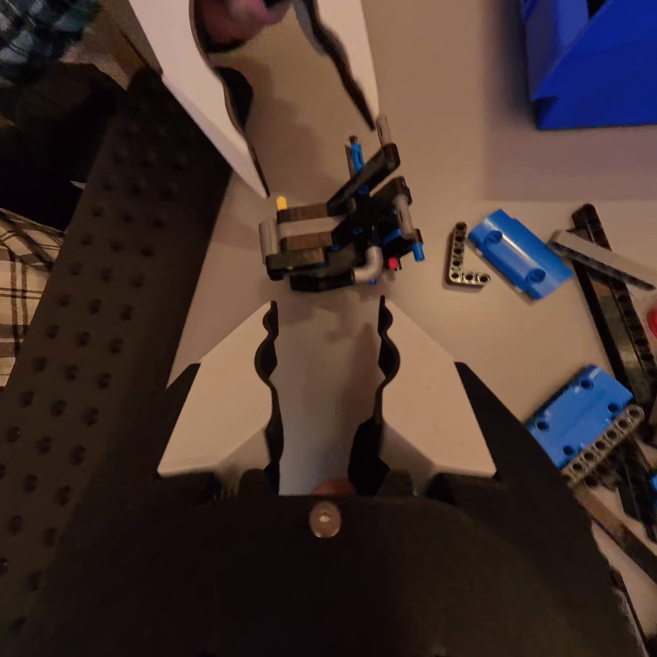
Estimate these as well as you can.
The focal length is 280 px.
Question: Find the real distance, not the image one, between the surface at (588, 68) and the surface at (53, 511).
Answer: Roughly 14.5 inches

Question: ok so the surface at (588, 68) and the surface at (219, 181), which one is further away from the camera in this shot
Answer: The surface at (219, 181)

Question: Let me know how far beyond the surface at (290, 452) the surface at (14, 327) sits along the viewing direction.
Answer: Roughly 1.3 inches

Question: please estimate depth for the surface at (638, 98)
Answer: Roughly 6.1 inches

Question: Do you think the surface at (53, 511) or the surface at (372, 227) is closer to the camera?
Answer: The surface at (372, 227)

